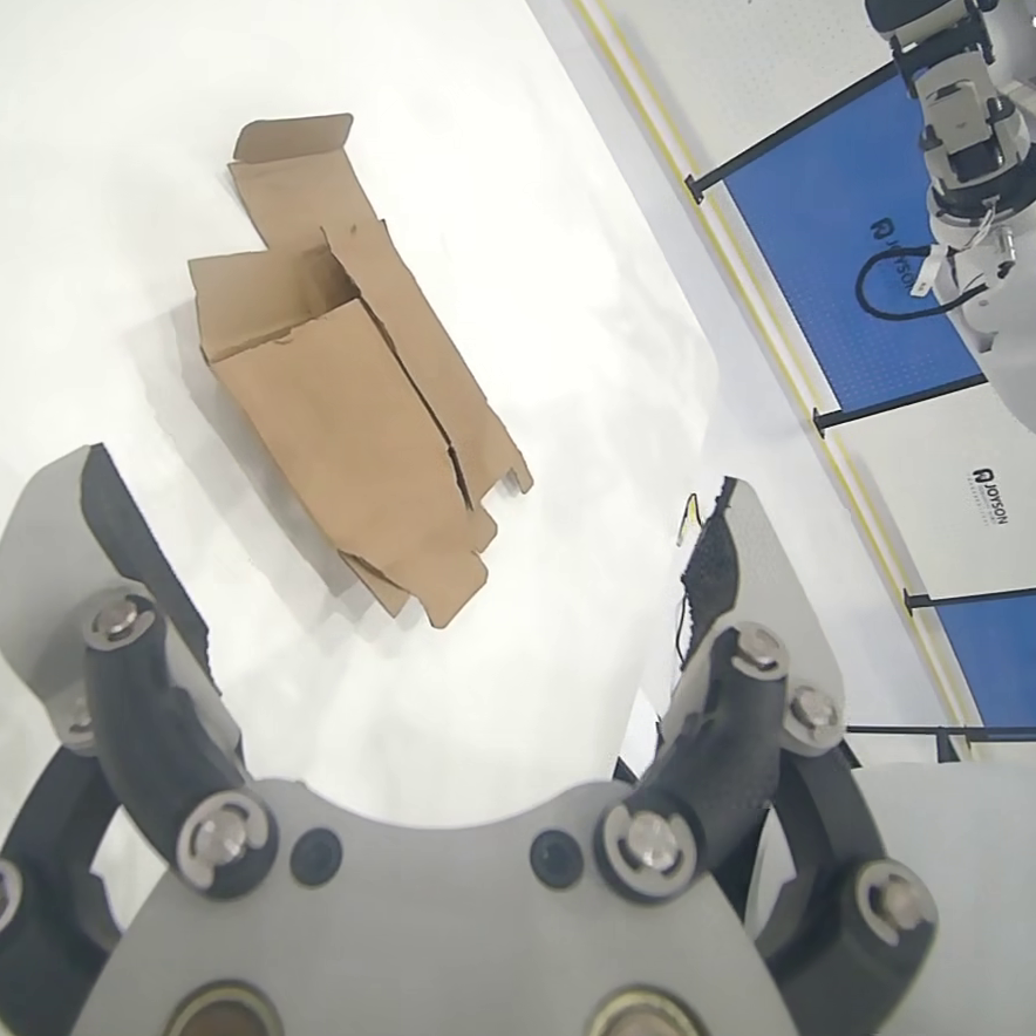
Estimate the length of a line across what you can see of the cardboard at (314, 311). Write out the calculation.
Actual span ≈ 22.5 cm
Opposite edges: (234, 152), (463, 604)
Apparent span = √((463 - 234)² + (604 - 152)²) = 507 px
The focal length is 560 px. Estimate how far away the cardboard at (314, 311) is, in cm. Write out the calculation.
Distance = focal length × actual span / apparent span = 560 × 22.5 / 507 = 24.9 cm
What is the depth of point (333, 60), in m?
0.32
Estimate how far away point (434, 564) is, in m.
0.24
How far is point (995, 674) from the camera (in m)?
3.23
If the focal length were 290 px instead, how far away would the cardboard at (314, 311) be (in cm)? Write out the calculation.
Distance = focal length × actual span / apparent span = 290 × 22.5 / 507 = 12.9 cm
